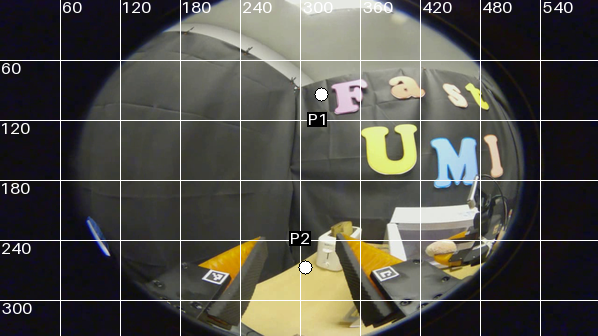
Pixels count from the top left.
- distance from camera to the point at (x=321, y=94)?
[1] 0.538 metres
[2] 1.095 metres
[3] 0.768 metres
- 2
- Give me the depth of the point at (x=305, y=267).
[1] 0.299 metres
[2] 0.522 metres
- 2
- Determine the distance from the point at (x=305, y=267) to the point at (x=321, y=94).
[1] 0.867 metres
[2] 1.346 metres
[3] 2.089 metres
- 2
